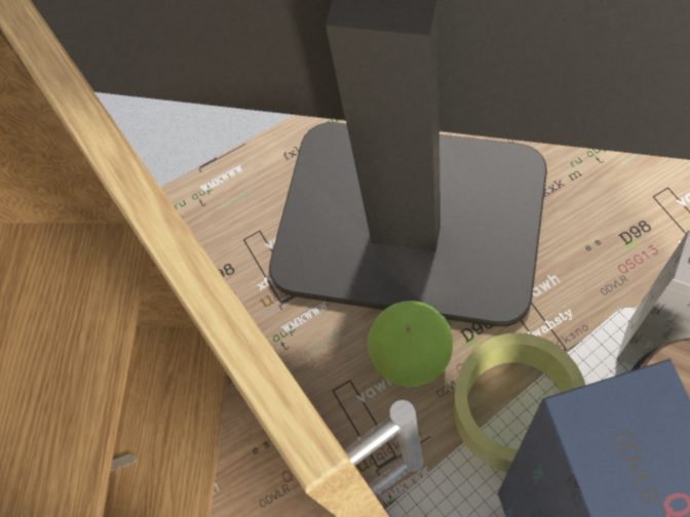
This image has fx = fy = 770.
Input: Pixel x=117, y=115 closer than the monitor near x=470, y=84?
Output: No
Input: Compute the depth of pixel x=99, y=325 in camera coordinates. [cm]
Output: 43.6
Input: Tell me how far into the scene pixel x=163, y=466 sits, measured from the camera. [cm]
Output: 59.3
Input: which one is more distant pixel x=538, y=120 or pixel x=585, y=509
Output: pixel x=538, y=120
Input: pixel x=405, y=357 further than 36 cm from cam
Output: Yes
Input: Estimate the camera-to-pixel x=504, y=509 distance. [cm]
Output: 54.8
